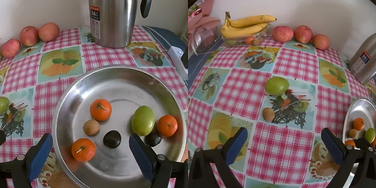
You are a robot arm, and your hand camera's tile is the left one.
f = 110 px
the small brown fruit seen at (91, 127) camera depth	0.171 meters.
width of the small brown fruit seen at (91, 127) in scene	0.026 meters.
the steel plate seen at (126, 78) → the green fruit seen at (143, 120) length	0.098 meters.
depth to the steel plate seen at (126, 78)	0.213 meters.
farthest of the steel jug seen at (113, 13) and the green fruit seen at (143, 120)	The steel jug.
